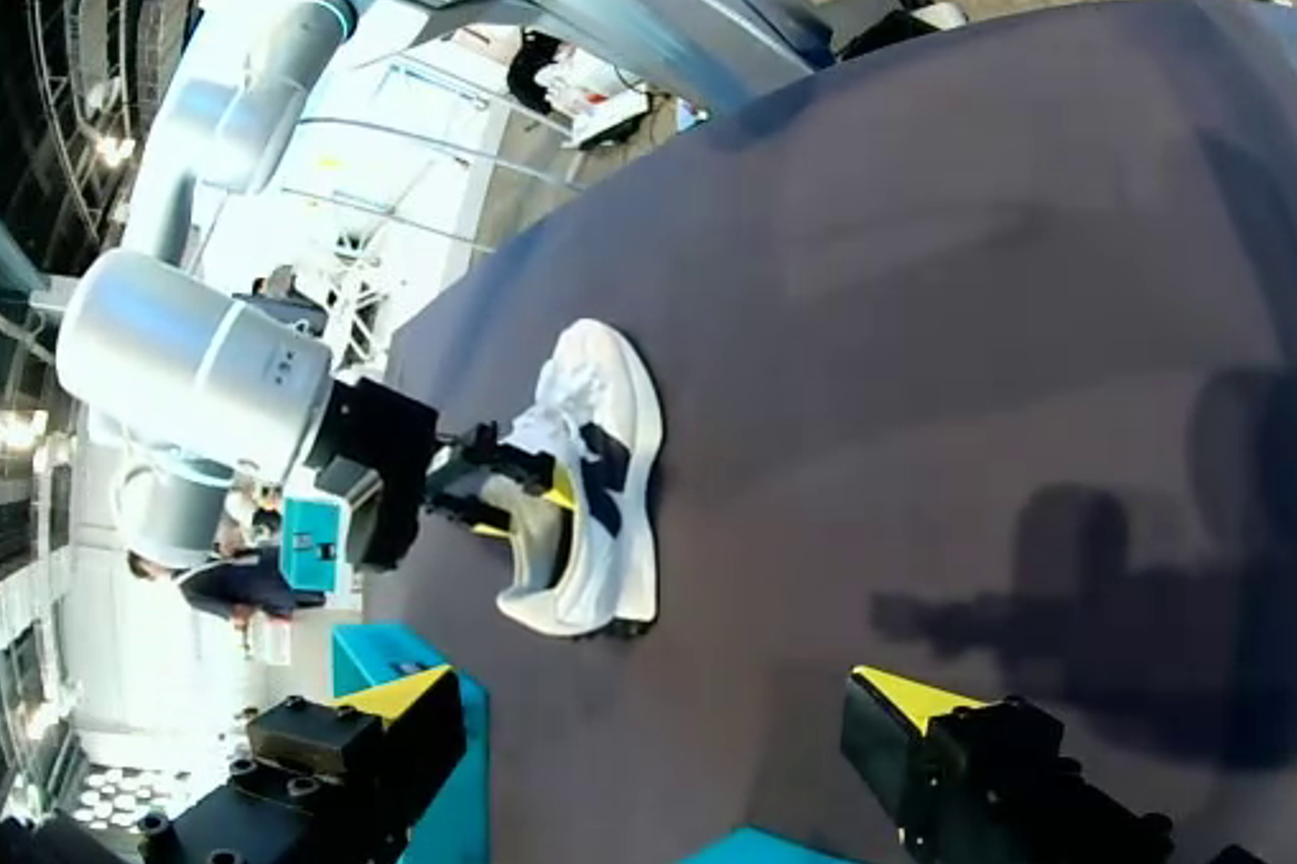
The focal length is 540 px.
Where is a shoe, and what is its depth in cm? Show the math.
Location: (594, 421)
Endpoints: (577, 636), (586, 323)
Size in the image = √((586 - 577)² + (636 - 323)²) = 313 px
Physical size ≈ 27.0 cm
Depth = focal length × physical size / size in the image = 540 × 27.0 / 313 = 46.6 cm
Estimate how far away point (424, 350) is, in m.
0.97
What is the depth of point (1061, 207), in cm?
23.9
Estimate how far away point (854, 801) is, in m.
0.29
